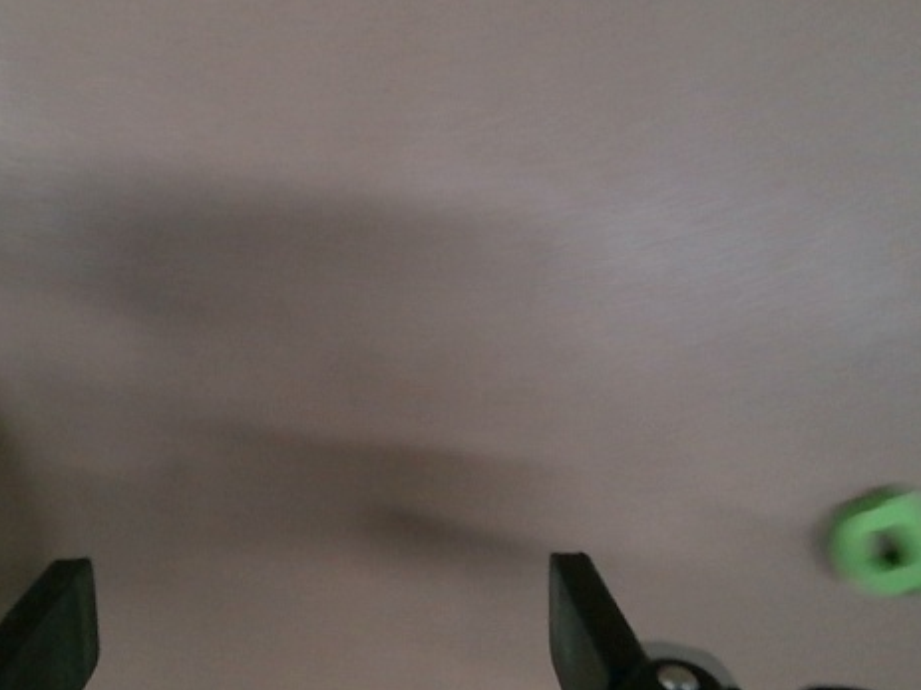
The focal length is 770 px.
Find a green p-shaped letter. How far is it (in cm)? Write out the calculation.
Position in the image: (894, 543)
Endpoints: (899, 594), (917, 494)
Size in the image = √((917 - 899)² + (594 - 494)²) = 102 px
True size ≈ 2.8 cm
Depth = focal length · true size / size in the image = 770 · 2.8 / 102 = 21.1 cm
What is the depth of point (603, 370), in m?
0.21
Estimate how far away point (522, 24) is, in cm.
20.7
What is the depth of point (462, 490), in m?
0.22
